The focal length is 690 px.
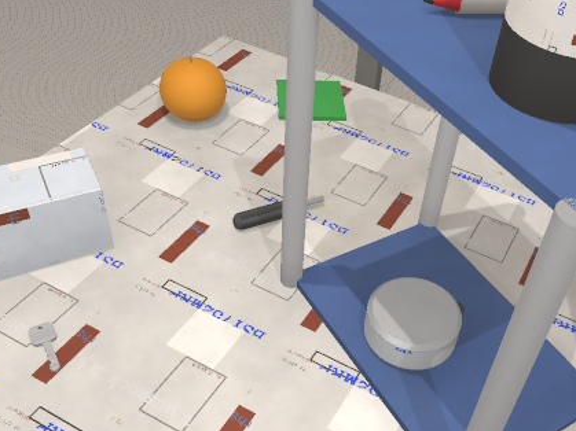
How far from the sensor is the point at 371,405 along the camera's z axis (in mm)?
577

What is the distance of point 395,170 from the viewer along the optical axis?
81.5 centimetres

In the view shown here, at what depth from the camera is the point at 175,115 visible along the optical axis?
854mm

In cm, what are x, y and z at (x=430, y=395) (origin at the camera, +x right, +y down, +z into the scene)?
(12.2, 15.4, 57.5)

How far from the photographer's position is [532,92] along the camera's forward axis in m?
0.366

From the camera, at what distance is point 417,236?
0.719 metres

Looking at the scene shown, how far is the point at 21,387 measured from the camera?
1.926 feet

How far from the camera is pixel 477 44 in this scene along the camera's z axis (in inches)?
17.00

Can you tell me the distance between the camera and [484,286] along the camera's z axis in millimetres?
670

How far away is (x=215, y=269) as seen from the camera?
689mm
